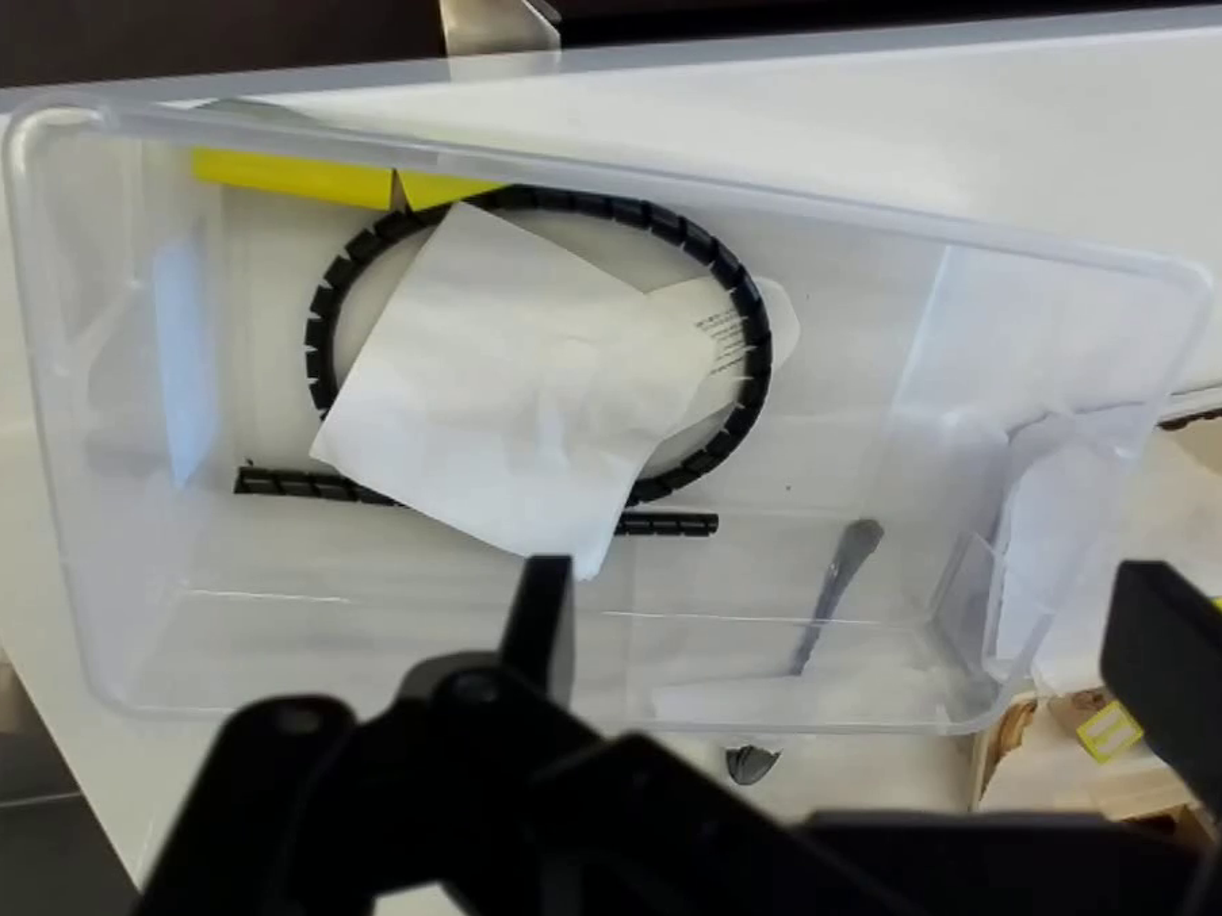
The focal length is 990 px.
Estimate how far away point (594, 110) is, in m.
0.348
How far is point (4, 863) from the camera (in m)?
1.219
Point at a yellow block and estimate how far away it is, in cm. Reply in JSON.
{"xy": [302, 177], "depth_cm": 34.1}
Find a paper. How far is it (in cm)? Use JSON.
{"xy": [525, 374], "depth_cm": 39.7}
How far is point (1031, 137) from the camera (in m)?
0.381
